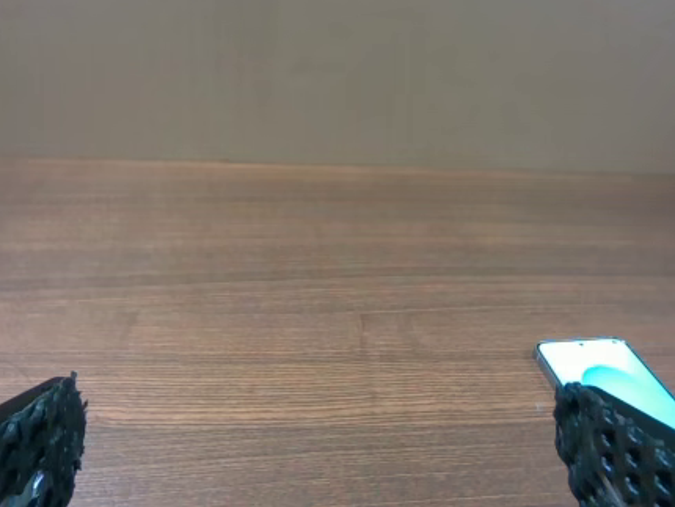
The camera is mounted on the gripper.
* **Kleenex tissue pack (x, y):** No Kleenex tissue pack visible
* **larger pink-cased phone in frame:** No
